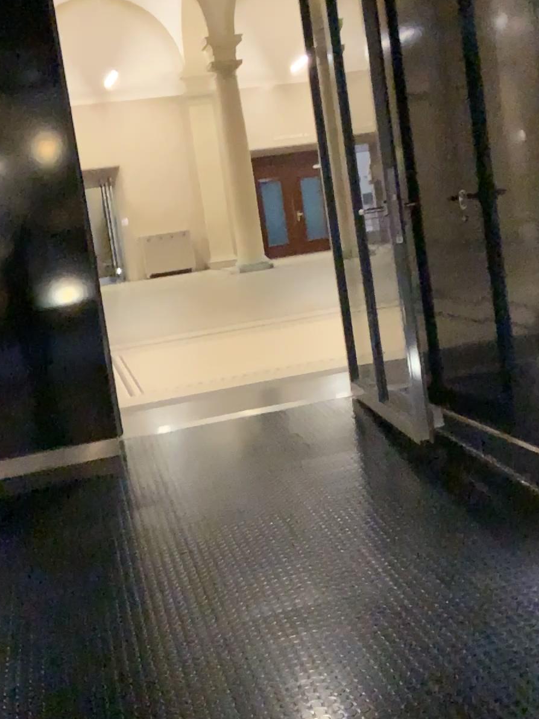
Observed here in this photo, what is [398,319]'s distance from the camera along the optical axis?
458cm

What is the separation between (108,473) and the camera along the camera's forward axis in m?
4.48

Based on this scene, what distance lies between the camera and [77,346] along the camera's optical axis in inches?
194

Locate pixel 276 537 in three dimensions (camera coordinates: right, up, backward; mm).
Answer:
(26, -652, -3619)

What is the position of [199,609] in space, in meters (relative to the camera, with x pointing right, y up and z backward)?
(-0.22, -0.79, -3.13)

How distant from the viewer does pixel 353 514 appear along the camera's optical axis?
3748 millimetres

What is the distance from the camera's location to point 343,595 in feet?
10.1

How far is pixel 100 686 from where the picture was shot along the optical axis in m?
2.76

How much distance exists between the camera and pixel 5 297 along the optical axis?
4.83 metres

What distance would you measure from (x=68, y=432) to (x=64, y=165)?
4.37 ft

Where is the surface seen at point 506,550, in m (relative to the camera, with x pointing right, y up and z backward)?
(0.80, -0.64, -3.30)

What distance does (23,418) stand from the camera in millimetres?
4953

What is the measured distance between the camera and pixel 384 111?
402cm
